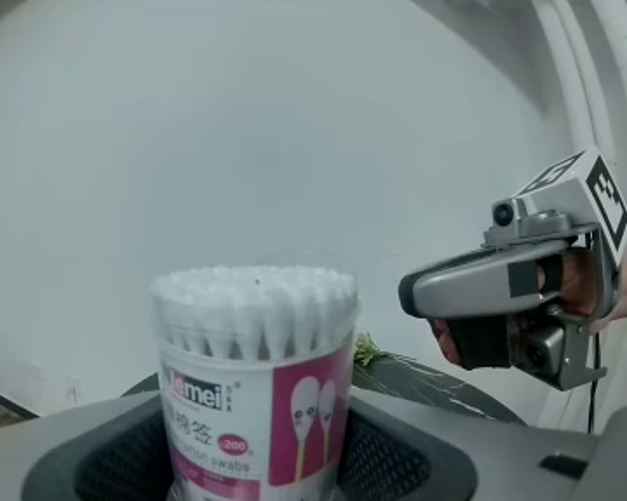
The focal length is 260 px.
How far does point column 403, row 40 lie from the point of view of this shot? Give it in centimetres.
about 86.3 cm
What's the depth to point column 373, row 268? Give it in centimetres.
about 85.9 cm
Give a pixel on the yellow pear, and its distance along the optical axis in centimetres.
can't see any yellow pear
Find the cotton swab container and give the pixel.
column 256, row 406
